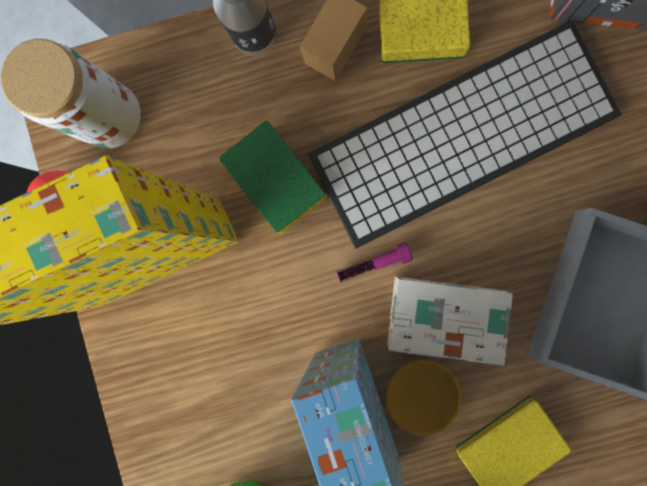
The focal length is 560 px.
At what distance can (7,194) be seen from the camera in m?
1.081

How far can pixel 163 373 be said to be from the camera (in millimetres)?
697

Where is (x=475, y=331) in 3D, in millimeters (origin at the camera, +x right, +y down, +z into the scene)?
(167, 97, 605)

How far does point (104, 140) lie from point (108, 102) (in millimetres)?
64

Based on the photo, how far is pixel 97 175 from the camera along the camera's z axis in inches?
15.48

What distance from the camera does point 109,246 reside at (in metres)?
0.397

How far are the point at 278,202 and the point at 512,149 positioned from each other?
0.936 ft

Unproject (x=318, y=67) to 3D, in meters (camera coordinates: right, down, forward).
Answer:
(-0.006, -0.212, 0.673)

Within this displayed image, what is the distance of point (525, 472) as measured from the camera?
636 mm

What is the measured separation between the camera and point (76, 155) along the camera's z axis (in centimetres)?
71.1

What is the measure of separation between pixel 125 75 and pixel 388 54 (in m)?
0.329

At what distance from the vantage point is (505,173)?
0.659 meters

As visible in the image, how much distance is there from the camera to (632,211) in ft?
2.160

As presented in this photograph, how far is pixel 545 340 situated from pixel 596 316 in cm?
8.7

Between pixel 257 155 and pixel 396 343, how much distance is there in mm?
268

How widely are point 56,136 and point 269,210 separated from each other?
294 mm

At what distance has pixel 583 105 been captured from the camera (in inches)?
25.56

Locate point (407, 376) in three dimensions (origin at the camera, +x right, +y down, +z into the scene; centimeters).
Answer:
(10.2, 16.1, 66.9)
